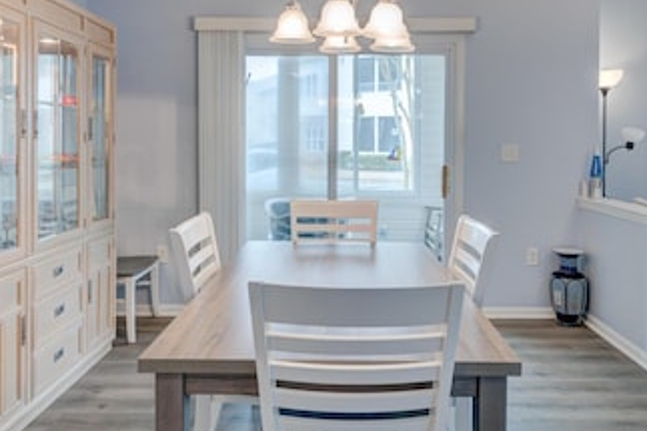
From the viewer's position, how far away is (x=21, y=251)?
2.63 m

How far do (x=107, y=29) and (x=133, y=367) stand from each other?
1.97m

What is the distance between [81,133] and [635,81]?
4007 mm

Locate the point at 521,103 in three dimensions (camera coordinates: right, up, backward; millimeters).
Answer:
(1401, 799, -4090)

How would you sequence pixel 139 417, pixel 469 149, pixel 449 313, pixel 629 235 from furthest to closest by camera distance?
1. pixel 469 149
2. pixel 629 235
3. pixel 139 417
4. pixel 449 313

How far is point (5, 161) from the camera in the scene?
2.56 meters

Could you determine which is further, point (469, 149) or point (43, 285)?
point (469, 149)

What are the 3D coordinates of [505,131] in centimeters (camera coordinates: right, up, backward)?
(129, 60, -412)

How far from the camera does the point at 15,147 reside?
2611 millimetres

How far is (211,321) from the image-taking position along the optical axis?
175cm

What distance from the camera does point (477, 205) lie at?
4184 millimetres

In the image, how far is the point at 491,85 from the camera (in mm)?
4080

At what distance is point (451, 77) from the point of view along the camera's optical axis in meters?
4.08

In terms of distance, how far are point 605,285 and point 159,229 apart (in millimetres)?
3026

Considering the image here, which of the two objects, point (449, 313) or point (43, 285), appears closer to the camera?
point (449, 313)

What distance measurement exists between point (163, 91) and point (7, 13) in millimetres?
1752

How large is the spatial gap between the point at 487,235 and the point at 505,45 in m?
2.42

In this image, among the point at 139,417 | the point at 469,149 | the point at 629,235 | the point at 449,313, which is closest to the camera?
the point at 449,313

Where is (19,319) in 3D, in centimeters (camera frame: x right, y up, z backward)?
(-129, -43, -266)

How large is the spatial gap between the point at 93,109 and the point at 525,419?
279 cm

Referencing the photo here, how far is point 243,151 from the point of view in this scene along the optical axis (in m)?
4.17

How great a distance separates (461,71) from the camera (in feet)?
13.3

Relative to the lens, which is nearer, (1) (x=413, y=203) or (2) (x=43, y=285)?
(2) (x=43, y=285)
